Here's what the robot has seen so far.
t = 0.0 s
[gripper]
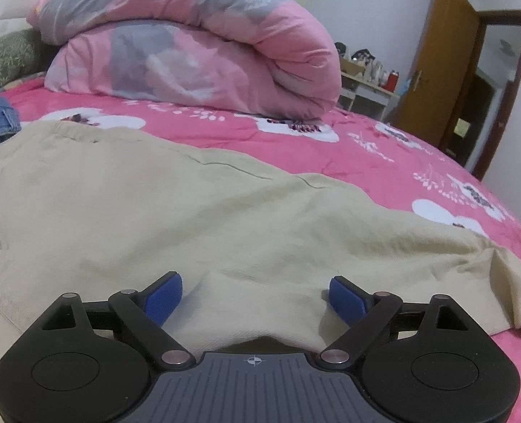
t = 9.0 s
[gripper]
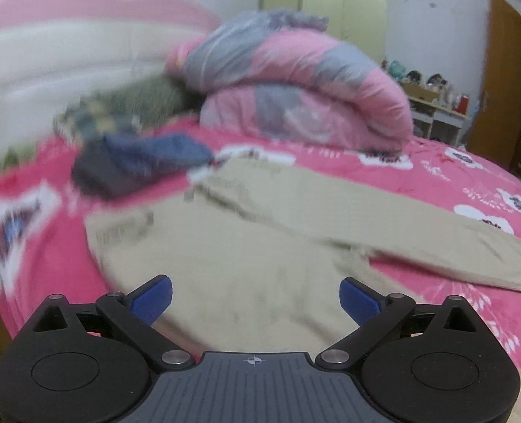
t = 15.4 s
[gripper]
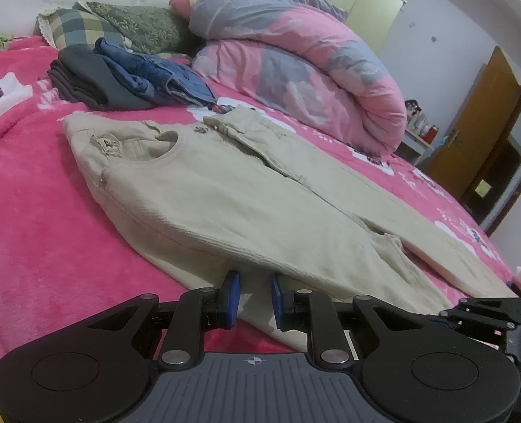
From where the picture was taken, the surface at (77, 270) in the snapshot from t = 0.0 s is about 12 centimeters away.
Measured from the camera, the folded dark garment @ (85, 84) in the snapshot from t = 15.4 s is 25 centimeters away.
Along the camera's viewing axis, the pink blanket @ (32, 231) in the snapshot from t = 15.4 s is 12 centimeters out.
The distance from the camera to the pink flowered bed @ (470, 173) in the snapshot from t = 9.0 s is 76 centimeters.
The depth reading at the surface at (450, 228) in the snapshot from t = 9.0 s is 42 centimeters.
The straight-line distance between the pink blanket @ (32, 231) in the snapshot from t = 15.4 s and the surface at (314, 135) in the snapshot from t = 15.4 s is 64 centimeters.
